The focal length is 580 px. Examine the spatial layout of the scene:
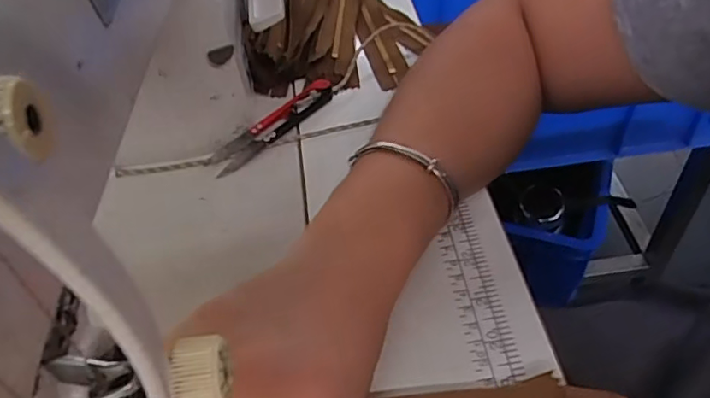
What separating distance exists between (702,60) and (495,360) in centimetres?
17.8

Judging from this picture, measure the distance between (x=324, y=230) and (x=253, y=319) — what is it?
5.9 cm

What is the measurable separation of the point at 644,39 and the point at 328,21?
25.2 cm

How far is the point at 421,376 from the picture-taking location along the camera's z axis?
10.95 inches

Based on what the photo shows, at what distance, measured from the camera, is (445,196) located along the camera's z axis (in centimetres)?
30.2

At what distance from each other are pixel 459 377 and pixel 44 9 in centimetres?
22.7

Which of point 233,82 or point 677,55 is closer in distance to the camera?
point 677,55

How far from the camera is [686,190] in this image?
36.31 inches

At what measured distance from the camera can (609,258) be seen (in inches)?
39.38

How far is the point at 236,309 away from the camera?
23.3 centimetres

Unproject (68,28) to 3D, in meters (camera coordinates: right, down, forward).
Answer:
(-0.077, -0.046, 0.154)

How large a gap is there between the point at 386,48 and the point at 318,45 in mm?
55

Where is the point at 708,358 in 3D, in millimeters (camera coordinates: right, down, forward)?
(239, 108, 391)

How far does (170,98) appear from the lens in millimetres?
357

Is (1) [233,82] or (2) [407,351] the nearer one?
(2) [407,351]

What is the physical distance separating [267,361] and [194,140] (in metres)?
0.213

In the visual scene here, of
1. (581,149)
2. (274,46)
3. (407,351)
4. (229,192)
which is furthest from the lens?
(581,149)

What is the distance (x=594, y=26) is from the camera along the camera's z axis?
1.054ft

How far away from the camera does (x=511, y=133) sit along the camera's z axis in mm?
338

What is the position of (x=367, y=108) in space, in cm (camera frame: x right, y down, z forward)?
(0.9, -6.5, 41.6)

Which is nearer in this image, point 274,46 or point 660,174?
point 274,46

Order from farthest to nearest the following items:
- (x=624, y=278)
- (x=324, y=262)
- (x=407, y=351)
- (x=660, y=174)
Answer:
(x=660, y=174)
(x=624, y=278)
(x=407, y=351)
(x=324, y=262)

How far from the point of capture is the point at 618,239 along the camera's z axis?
3.301ft
